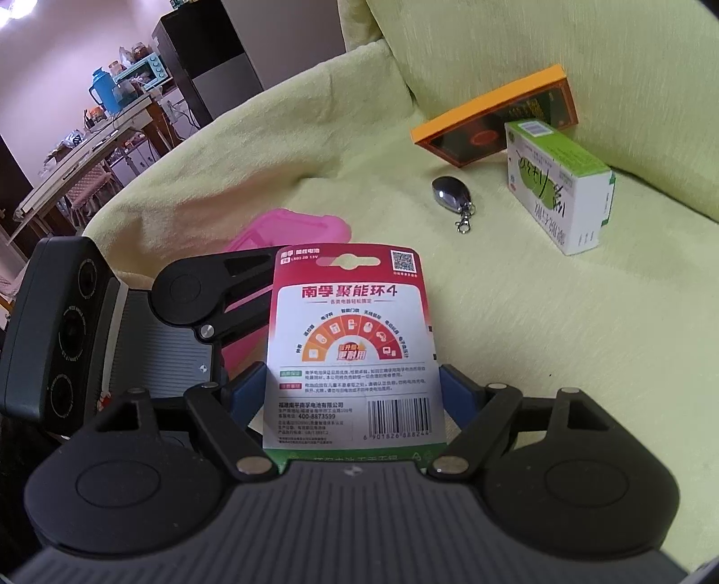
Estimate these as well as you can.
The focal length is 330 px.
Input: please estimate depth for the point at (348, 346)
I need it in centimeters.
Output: roughly 13.7 centimetres
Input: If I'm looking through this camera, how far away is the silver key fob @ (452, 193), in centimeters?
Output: roughly 33.3 centimetres
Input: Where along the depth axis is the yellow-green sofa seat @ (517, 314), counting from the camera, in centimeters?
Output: roughly 23.2 centimetres
